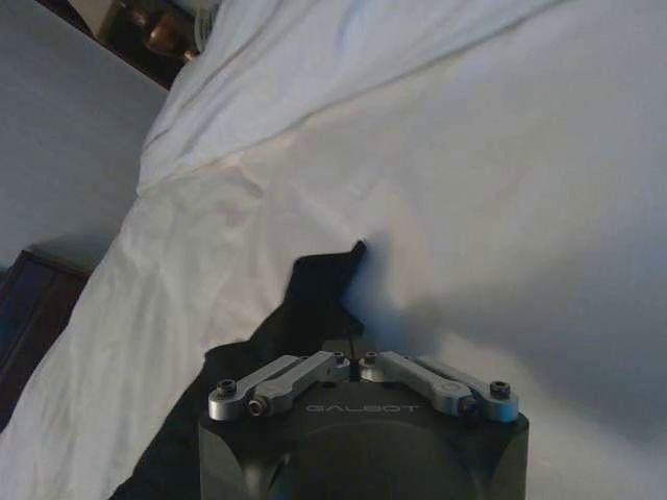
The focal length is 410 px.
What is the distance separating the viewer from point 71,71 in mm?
2848

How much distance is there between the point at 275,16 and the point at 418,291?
1.253 ft

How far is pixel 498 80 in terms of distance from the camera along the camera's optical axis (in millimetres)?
256

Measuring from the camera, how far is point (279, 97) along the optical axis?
1.609ft

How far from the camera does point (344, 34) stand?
0.374 m

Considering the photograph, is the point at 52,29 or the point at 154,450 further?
the point at 52,29

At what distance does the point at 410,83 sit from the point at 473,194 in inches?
5.60

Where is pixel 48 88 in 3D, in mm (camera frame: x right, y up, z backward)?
(-1925, 1132, -2783)

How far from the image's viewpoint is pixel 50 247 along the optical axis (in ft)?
9.353

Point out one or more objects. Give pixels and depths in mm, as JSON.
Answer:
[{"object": "sleeve", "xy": [318, 280], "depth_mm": 274}]

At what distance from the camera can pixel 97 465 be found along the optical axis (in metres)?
0.481

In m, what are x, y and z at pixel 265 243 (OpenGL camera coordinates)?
(-0.060, 0.009, -0.389)

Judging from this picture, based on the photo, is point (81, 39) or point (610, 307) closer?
point (610, 307)

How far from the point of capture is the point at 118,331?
27.40 inches

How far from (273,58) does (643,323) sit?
0.429 meters

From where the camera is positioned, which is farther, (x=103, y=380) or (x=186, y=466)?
(x=103, y=380)

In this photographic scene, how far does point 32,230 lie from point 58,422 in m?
2.619

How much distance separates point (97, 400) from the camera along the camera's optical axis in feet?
1.987
